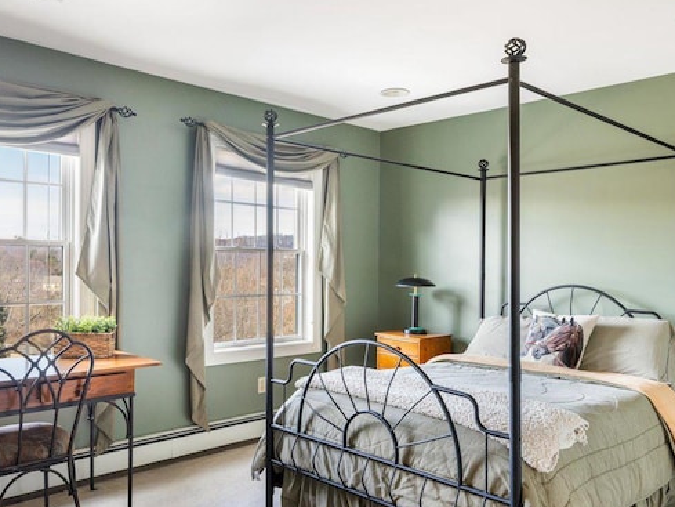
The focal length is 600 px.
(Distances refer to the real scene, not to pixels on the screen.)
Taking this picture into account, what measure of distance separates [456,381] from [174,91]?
101 inches

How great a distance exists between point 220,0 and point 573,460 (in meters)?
2.51

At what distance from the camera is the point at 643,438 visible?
279cm

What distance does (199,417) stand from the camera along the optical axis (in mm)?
3965

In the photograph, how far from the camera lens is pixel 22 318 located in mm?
3352

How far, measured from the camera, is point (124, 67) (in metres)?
3.70

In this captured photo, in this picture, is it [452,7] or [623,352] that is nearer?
[452,7]

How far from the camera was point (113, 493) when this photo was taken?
3.30 m

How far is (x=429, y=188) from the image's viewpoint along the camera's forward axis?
506 centimetres

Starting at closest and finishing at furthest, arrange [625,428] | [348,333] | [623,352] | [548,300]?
[625,428]
[623,352]
[548,300]
[348,333]

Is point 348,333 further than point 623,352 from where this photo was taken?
Yes

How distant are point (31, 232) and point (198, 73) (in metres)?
1.44

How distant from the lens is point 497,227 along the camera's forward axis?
15.2 ft

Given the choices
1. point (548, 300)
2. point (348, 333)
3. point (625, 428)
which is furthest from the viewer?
point (348, 333)

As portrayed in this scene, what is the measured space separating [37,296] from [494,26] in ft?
9.61

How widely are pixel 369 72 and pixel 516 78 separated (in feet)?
6.12

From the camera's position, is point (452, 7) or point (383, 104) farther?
point (383, 104)

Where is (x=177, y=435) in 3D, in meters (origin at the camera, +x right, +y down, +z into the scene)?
(-1.06, 1.21, 3.90)

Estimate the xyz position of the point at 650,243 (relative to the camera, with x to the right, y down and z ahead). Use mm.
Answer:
(1970, -59, 3848)

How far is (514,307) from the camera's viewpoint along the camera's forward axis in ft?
6.71

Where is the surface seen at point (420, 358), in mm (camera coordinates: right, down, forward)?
(624, 794, 4535)

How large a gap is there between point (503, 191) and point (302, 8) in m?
2.32

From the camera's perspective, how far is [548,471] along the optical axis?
7.08 feet
